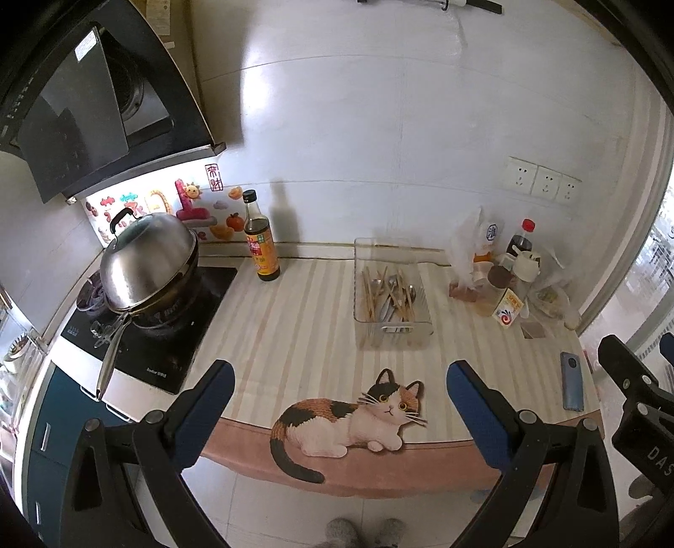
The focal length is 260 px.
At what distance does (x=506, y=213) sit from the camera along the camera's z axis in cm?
54.0

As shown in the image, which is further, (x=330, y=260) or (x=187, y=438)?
(x=330, y=260)

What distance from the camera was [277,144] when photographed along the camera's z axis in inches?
19.79

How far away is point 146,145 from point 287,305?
53.1cm

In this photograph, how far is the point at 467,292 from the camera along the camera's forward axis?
22.80 inches

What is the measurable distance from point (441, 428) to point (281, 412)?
0.955 feet

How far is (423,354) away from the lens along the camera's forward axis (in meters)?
0.49

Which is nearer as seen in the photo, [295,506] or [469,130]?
[469,130]

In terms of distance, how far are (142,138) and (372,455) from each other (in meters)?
0.82

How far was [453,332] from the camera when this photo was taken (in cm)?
52.7

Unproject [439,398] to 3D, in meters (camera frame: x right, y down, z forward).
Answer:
(0.190, 0.209, 0.426)

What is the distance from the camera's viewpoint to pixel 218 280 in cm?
66.7

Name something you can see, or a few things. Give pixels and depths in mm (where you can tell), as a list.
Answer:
- clear bin (394, 335)
- striped mat (294, 329): 553 mm
- utensils (390, 296): 602 mm

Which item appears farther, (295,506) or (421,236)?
(295,506)

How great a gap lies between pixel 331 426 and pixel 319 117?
596 mm

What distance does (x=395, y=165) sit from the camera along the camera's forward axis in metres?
0.51

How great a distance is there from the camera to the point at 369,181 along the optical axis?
551 millimetres

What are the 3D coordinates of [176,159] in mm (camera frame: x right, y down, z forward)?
(-362, -282, 441)
